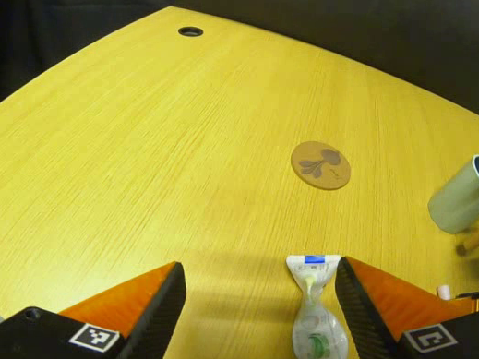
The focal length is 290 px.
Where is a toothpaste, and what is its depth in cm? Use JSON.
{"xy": [317, 332], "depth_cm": 20.3}
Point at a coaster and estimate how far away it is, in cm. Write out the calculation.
Position in the image: (320, 164)
Opposite edges: (292, 151), (349, 180)
Span in pixels = √((349 − 292)² + (180 − 151)²) = 64 px
Physical span ≈ 9.1 cm
Depth = focal length × physical span ÷ span in pixels = 290 × 9.1 ÷ 64 = 41.2 cm
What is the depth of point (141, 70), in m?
0.462
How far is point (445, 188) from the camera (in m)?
0.349
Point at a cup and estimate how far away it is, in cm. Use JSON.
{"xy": [469, 194], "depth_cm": 30.3}
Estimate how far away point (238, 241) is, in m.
0.291
